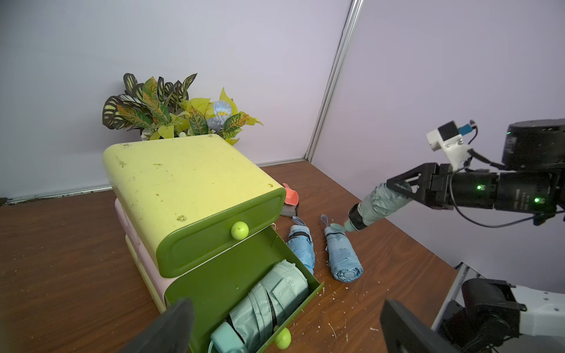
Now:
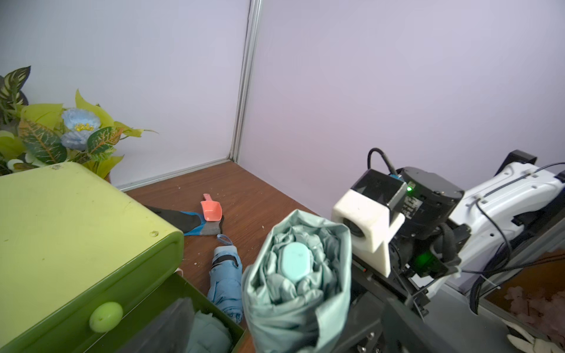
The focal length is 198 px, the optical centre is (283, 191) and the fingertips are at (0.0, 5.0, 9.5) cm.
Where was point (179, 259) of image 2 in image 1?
[278, 213]
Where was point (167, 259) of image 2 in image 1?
[273, 208]
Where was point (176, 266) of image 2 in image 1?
[275, 218]
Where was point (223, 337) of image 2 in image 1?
[302, 283]
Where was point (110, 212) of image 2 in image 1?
[242, 166]
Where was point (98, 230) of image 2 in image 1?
[237, 175]
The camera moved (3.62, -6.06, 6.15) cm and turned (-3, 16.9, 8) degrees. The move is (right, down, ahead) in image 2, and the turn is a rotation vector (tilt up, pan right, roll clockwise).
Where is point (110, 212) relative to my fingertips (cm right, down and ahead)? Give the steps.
Match in image 1: (242, 166)
Lens distortion: small
With the camera's turn undone = (242, 166) rotated by (3, -16.9, -8) degrees = (170, 163)
Parallax in x = 170 - 110 = 60 px
Pixels from centre = 170 - 283 = -113 px
Depth = (focal length * move right - pixels from centre * move ahead) / parallax = (198 * 3.62 - (-113) * 6.15) / 60 = (716.76 - (-694.95)) / 60 = 1411.71 / 60 = 23.5 cm
Right of the camera ~ -20.5 cm
Down from the camera ~ 2.2 cm
Offset = (right, down, depth) - fingertips = (-20.5, 2.2, 23.5) - (0.0, 5.0, 9.5) = (-20.5, -2.8, 14.0) cm
Between the fingers? no
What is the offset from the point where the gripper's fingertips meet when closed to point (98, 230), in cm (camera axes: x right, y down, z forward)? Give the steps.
Match in image 1: (237, 175)
Lens distortion: small
With the camera's turn undone = (237, 175) rotated by (3, -16.9, -8) degrees = (166, 174)
Parallax in x = 166 - 98 = 68 px
Pixels from centre = 166 - 283 = -117 px
Depth = (focal length * move right - pixels from centre * move ahead) / parallax = (198 * 3.62 - (-117) * 6.15) / 68 = (716.76 - (-719.55)) / 68 = 1436.31 / 68 = 21.1 cm
Right of the camera ~ -19.7 cm
Down from the camera ~ 3.8 cm
Offset = (right, down, depth) - fingertips = (-19.7, 3.8, 21.1) - (0.0, 5.0, 9.5) = (-19.7, -1.2, 11.6) cm
Between the fingers? no
